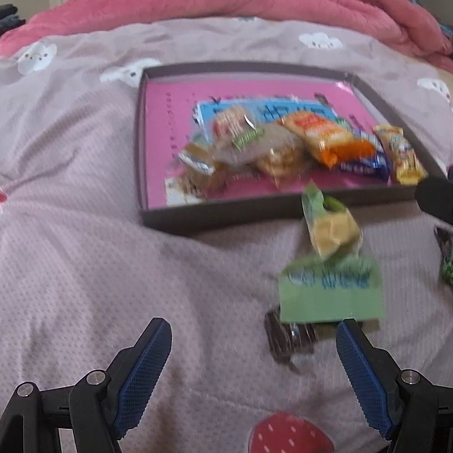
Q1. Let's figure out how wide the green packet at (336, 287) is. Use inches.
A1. 1.6

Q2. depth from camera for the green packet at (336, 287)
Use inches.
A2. 6.7

